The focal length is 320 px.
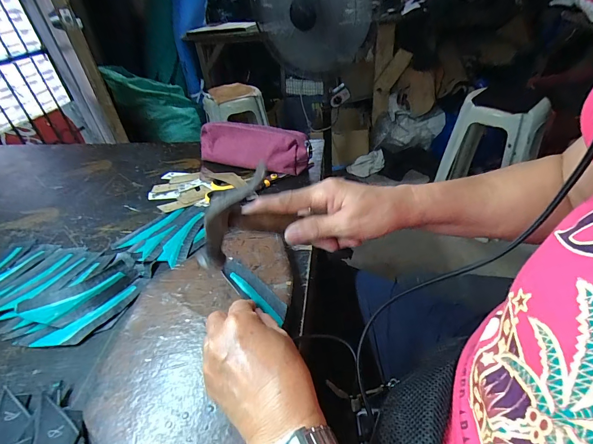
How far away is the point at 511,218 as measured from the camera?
1.049ft

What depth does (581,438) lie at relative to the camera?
0.145 m

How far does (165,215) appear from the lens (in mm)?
510

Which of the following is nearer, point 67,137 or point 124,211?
point 124,211

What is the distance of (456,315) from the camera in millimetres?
451

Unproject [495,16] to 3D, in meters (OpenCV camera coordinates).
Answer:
(0.950, -0.982, 1.535)

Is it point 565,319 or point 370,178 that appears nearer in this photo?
point 565,319

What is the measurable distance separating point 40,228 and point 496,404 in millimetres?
648

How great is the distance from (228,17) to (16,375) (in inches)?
107.16

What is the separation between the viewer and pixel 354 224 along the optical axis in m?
0.290

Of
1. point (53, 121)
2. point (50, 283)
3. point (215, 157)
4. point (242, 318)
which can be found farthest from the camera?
point (53, 121)

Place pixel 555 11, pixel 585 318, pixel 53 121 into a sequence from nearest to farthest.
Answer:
pixel 585 318 < pixel 555 11 < pixel 53 121

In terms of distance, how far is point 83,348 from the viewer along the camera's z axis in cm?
34.6

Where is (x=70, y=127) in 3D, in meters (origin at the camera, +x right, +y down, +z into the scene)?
(-1.343, -0.563, 1.907)

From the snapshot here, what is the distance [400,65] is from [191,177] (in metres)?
1.476

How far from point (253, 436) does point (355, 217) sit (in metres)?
0.184

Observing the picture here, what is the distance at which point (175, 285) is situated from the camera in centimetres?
38.2

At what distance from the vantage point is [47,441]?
258mm

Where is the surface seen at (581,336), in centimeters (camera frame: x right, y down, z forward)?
(14.4, 5.8, 16.2)

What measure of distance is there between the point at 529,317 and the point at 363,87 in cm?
178.5

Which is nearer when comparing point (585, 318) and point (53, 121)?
point (585, 318)

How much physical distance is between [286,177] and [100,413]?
16.35 inches

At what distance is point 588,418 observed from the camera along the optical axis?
14.7 centimetres
